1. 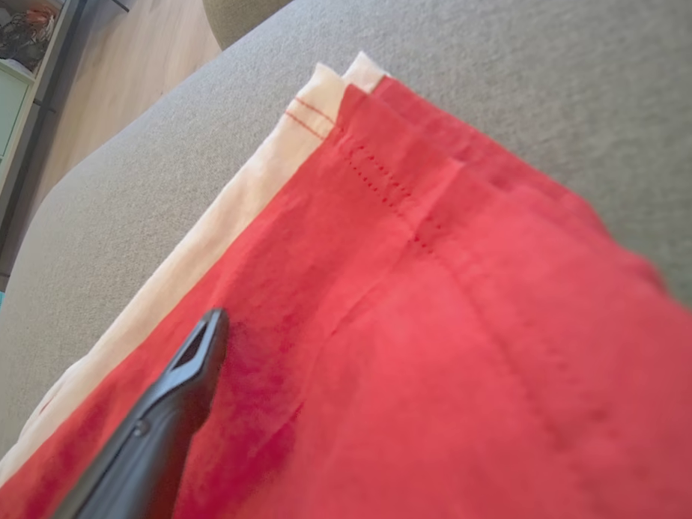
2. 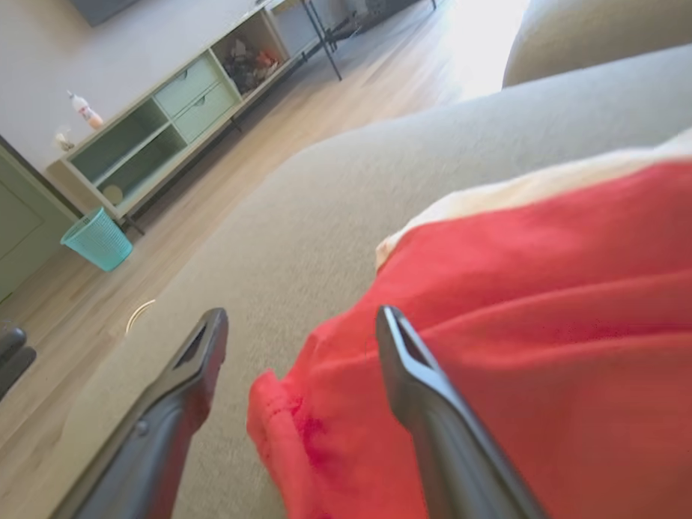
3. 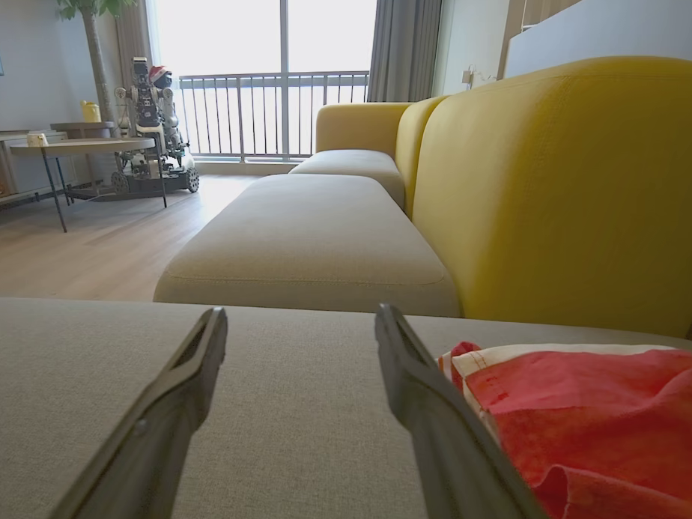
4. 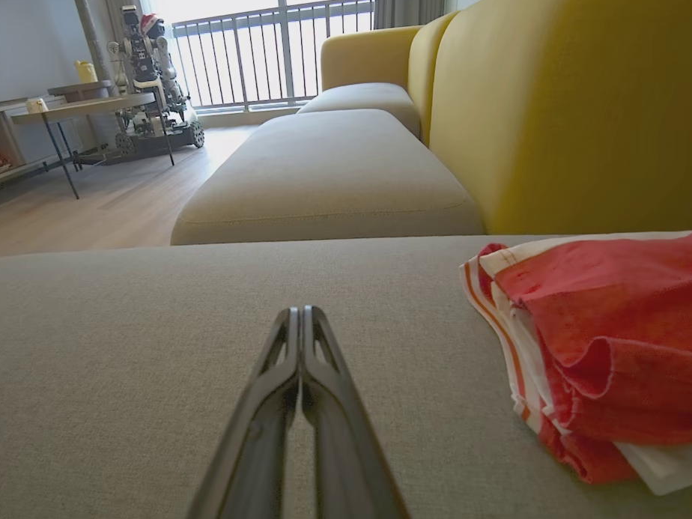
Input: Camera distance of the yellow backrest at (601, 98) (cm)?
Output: The camera sees the yellow backrest at (601, 98) at a depth of 50.7 centimetres.
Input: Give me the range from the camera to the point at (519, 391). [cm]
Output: In camera coordinates, the point at (519, 391) has a depth of 22.9 centimetres.
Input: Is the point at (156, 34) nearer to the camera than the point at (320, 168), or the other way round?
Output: Out of the point at (320, 168) and the point at (156, 34), closest to the camera is the point at (320, 168).
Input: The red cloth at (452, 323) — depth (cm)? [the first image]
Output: The red cloth at (452, 323) sits 7.9 centimetres from the camera.
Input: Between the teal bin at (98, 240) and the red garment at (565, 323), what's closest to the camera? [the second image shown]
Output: In the comparison between the teal bin at (98, 240) and the red garment at (565, 323), the closer to the camera is the red garment.
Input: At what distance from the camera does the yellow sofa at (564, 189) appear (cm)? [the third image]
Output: In camera coordinates, the yellow sofa at (564, 189) has a depth of 55.1 centimetres.
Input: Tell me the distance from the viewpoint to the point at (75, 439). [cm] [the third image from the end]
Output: The depth of the point at (75, 439) is 28.8 centimetres.
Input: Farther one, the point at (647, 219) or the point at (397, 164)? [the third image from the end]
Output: Out of the point at (647, 219) and the point at (397, 164), the one further from the camera is the point at (397, 164).
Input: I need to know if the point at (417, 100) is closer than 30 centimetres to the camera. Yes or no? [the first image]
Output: Yes.
